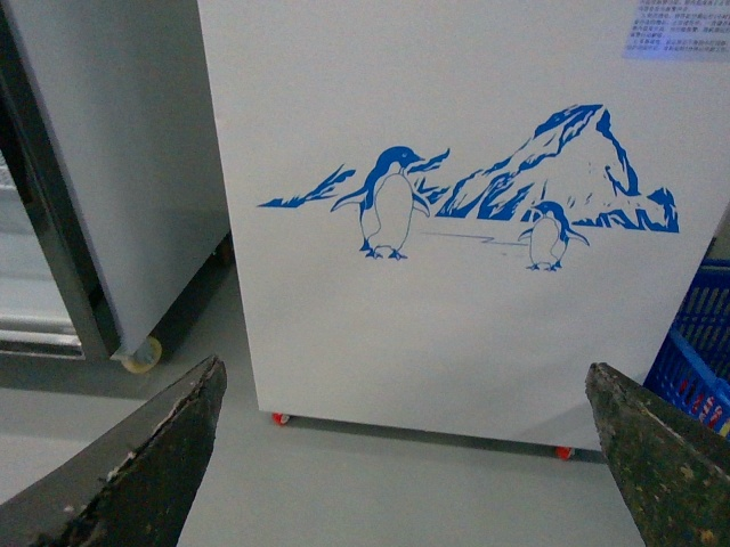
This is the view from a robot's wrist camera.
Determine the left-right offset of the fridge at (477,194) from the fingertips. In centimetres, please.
Right by 10 cm
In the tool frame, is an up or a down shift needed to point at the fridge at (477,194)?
Down
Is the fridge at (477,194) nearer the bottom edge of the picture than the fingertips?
No
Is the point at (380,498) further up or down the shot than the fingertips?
Down
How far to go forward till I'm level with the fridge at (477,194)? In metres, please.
0.34 m
